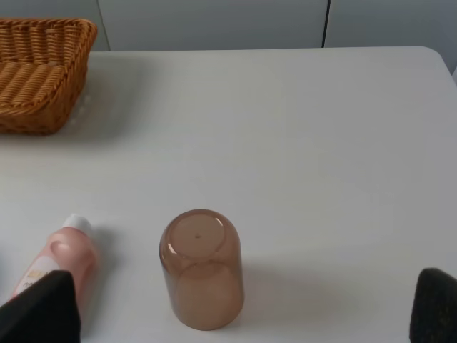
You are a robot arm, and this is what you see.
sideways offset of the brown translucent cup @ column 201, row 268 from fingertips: left 2.2 cm
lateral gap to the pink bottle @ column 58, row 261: left 15.0 cm
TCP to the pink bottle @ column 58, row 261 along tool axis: 22.1 cm
